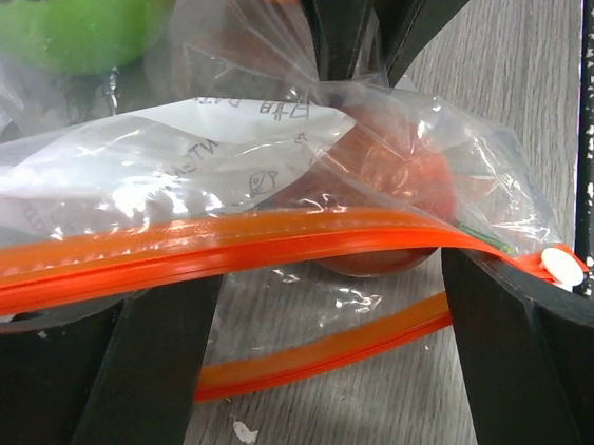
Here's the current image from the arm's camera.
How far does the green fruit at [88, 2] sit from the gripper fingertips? 141 millimetres
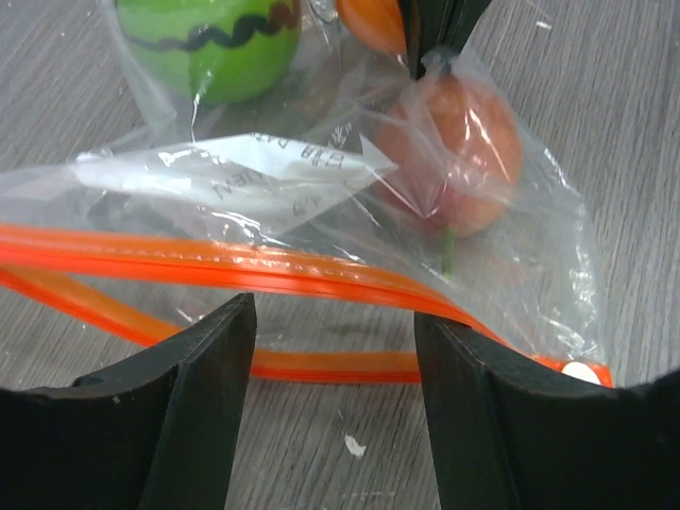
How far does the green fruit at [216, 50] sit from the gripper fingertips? 117 millimetres
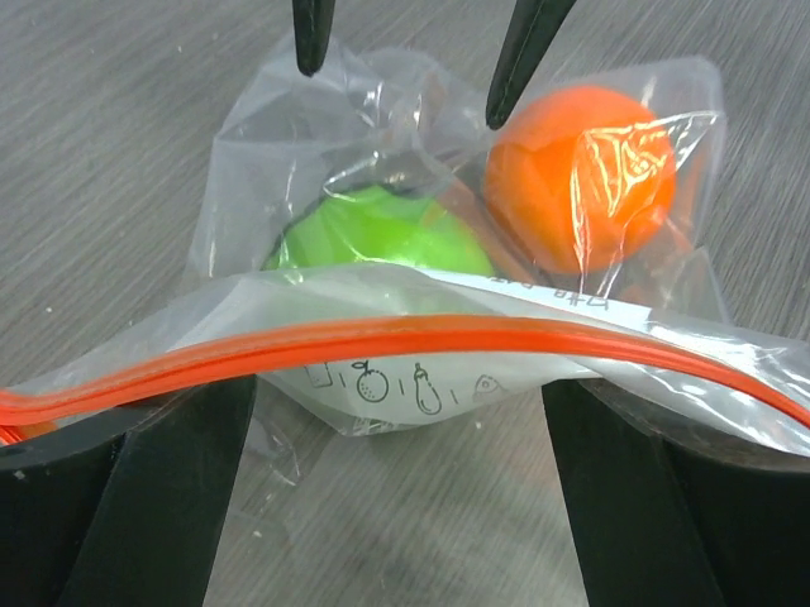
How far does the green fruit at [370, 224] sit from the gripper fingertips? 48 millimetres
